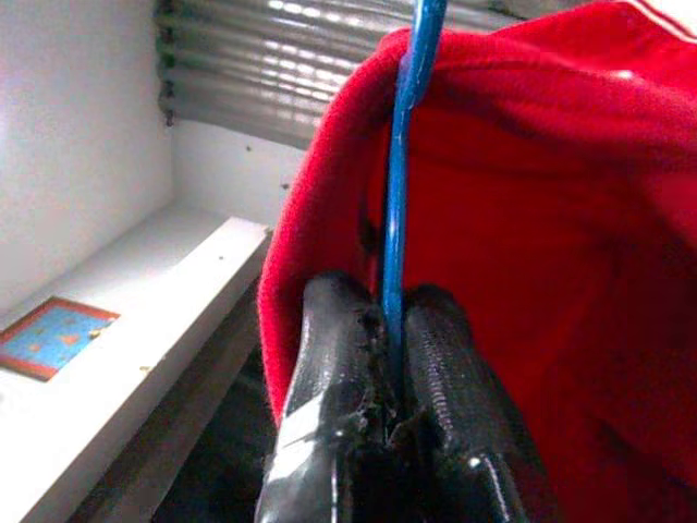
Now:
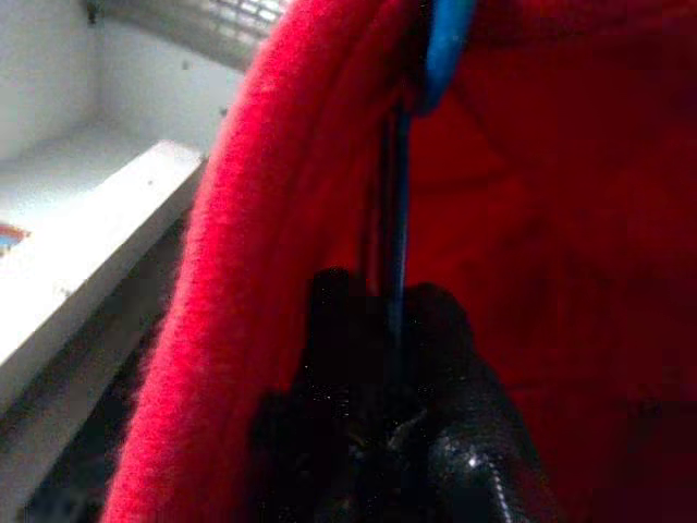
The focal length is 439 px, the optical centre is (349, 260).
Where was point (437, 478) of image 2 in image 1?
on the gripper
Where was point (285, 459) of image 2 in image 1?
on the gripper
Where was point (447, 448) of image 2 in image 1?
on the gripper
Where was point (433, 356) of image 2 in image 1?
on the gripper
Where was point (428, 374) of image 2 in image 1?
on the gripper
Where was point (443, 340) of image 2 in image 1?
on the gripper
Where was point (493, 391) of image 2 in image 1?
on the gripper
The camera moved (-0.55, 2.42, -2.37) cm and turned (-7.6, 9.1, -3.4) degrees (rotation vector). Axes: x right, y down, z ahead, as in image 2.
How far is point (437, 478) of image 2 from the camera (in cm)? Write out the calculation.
Same point in image 1: it moves with the camera, so can't triangulate
Depth by eye ~ 5.5 cm
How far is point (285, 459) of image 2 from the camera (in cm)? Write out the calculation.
Same point in image 1: it moves with the camera, so can't triangulate
Depth by eye ~ 5.8 cm
